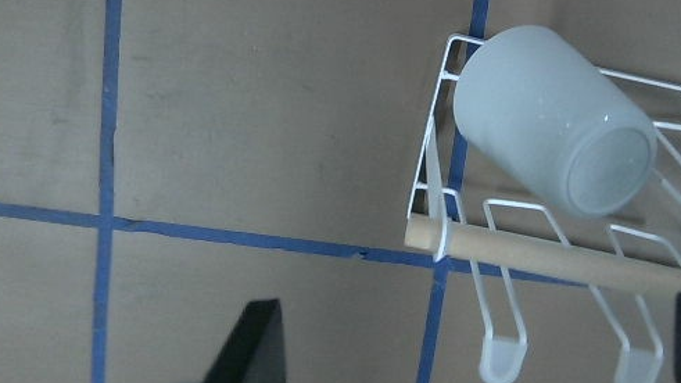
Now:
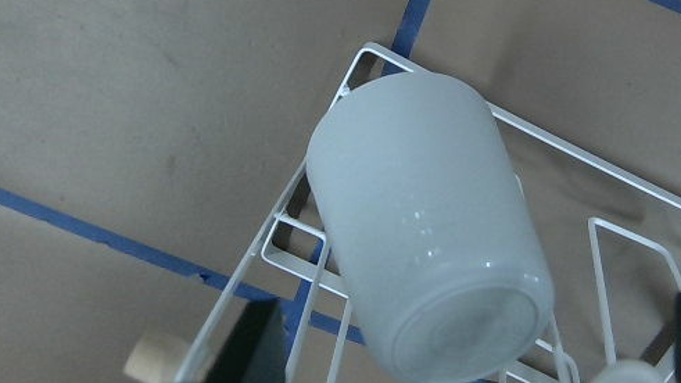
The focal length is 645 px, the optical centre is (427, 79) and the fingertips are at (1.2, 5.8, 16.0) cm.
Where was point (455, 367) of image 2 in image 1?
[608, 196]
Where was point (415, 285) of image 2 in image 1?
[567, 144]
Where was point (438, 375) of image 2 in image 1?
[599, 204]
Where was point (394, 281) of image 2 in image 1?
[552, 147]
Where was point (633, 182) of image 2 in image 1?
[672, 86]
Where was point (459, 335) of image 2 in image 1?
[605, 171]
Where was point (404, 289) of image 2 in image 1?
[561, 149]
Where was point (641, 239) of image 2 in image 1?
out of view
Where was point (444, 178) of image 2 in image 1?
[559, 82]
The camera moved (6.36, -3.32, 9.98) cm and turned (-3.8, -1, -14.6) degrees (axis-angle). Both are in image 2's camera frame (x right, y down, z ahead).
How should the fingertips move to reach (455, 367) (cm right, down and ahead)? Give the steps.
In image 1: (608, 196)
Lens distortion: small
Without the rotation = (608, 196) rotated by (3.8, 1, 14.6) degrees = (588, 196)
Disparity in y = 196 − 367 = -171 px
Pixels from centre = 196 − 79 = 117 px
Depth = (focal length × move down − pixels from centre × move ahead) ÷ disparity = (645 × (-3.32) − 117 × 9.98) ÷ (-171) = (-2141.4 − 1167.66) ÷ (-171) = -3309.06 ÷ (-171) = 19.4 cm
Right of the camera = (x − centre x) × depth ÷ focal length = (455 − 427) × 19.4 ÷ 645 = 0.8 cm
Down from the camera = (y − centre y) × depth ÷ focal length = (367 − 79) × 19.4 ÷ 645 = 8.7 cm
From the fingertips = (right, down, depth) − fingertips = (0.8, 8.7, 19.4) − (1.2, 5.8, 16.0) = (-0.4, 2.9, 3.4) cm
If I closed now, would that point be between the fingertips? no
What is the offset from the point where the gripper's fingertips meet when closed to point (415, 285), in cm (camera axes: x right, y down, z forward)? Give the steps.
In image 1: (567, 144)
Lens distortion: small
Without the rotation = (567, 144) rotated by (3.8, 1, 14.6) degrees = (562, 136)
Disparity in y = 136 − 285 = -149 px
Pixels from centre = 136 − 79 = 57 px
Depth = (focal length × move down − pixels from centre × move ahead) ÷ disparity = (645 × (-3.32) − 57 × 9.98) ÷ (-149) = (-2141.4 − 568.86) ÷ (-149) = -2710.26 ÷ (-149) = 18.2 cm
Right of the camera = (x − centre x) × depth ÷ focal length = (415 − 427) × 18.2 ÷ 645 = -0.3 cm
Down from the camera = (y − centre y) × depth ÷ focal length = (285 − 79) × 18.2 ÷ 645 = 5.8 cm
From the fingertips = (right, down, depth) − fingertips = (-0.3, 5.8, 18.2) − (1.2, 5.8, 16.0) = (-1.5, 0.0, 2.2) cm
If I closed now, would that point be between the fingertips? no
